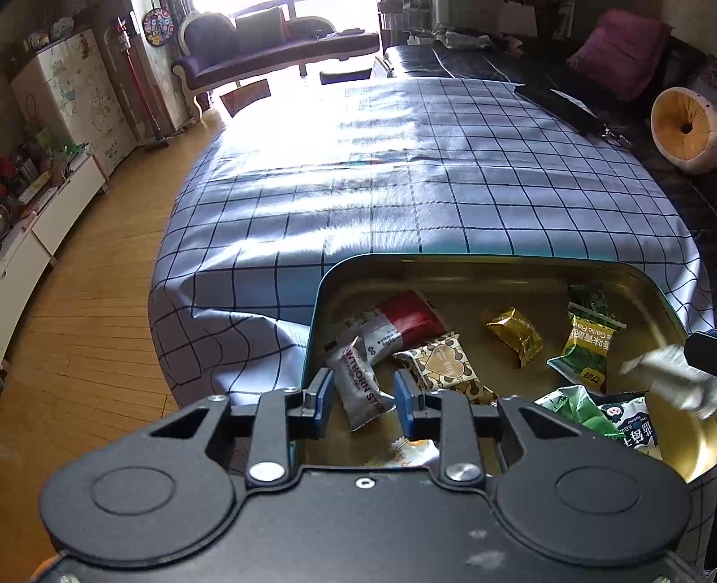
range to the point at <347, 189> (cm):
34.4
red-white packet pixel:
<395, 323>
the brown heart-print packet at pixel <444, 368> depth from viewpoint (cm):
20.4
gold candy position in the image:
<513, 334>
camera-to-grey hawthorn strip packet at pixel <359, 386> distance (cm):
20.0
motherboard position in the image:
not in frame
